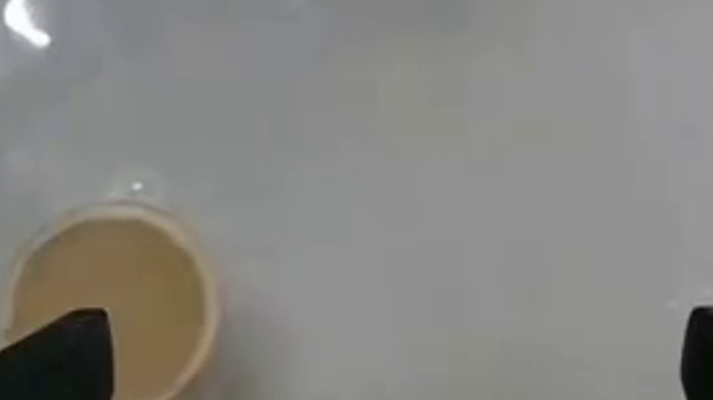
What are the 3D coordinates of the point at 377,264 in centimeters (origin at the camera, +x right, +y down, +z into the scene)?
(0.8, 2.6, 34.7)

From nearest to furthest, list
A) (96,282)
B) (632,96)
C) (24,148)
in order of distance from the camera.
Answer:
(96,282), (24,148), (632,96)

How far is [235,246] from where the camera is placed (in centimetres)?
34.5

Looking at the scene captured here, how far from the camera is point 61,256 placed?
22.7cm

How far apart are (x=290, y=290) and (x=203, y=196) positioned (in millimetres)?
54

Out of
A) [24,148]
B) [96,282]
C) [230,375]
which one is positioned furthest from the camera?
[24,148]

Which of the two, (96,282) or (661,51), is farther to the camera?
(661,51)

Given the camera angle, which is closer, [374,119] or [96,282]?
[96,282]

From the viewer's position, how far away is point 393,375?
331 mm

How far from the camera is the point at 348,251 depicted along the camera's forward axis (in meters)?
0.348

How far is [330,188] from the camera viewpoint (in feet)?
1.173

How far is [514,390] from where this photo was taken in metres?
0.332

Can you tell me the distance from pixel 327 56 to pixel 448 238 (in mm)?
98

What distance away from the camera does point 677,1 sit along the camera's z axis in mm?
405

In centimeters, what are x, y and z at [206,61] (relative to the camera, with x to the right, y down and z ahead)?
(-6.6, -6.1, 37.6)

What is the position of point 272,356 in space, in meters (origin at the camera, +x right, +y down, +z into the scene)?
(-0.033, 0.061, 0.330)

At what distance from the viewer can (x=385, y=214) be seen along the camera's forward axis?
0.355 metres

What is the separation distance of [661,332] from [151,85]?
0.237 meters

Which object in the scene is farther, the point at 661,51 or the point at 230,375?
the point at 661,51

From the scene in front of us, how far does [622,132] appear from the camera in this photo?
0.377 m

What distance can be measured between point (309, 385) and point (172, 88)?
0.141 m

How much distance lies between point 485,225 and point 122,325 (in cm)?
17.7

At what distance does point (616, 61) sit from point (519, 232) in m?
0.098
